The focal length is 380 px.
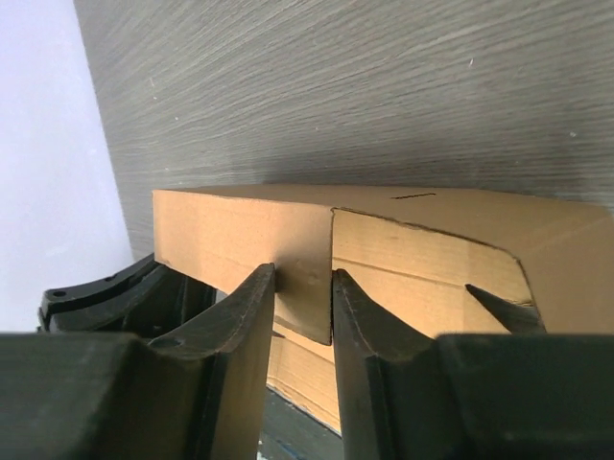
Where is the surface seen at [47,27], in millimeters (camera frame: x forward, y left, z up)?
(588, 412, 320)

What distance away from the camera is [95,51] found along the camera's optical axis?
0.547m

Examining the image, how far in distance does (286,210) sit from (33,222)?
63.6cm

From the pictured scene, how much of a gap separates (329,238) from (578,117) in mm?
107

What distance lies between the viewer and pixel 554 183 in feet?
0.503

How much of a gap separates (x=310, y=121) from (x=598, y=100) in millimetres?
158

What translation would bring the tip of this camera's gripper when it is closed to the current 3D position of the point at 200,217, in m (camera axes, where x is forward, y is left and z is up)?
(0.051, 0.054, 0.025)

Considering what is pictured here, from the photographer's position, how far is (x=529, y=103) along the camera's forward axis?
153 millimetres

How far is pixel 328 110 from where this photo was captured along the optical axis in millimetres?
236

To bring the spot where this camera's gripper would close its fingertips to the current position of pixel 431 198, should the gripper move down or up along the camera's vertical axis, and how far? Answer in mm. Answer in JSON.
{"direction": "up", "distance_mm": 31}

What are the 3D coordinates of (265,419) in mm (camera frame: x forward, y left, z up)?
(413, 48, -210)

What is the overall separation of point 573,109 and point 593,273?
2.57 inches

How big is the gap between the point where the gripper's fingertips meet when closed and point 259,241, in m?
0.024

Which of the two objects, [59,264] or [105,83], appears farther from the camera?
[59,264]

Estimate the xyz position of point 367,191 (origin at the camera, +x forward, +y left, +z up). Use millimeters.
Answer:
(197, -31, 20)

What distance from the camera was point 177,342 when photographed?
7.4 cm

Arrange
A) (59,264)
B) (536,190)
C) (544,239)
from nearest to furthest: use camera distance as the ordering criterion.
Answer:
(544,239) → (536,190) → (59,264)

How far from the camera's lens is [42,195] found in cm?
60.7

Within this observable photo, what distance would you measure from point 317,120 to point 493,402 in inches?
9.14

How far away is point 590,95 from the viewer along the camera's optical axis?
138 millimetres

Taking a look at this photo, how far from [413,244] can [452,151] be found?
0.182ft

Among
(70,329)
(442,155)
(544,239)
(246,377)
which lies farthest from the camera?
(70,329)

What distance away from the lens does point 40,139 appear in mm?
597

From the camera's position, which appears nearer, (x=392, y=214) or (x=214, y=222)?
(x=392, y=214)

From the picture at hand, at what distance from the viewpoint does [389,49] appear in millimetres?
195

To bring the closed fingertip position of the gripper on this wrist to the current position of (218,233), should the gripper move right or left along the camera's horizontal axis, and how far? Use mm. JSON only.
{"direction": "left", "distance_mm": 42}
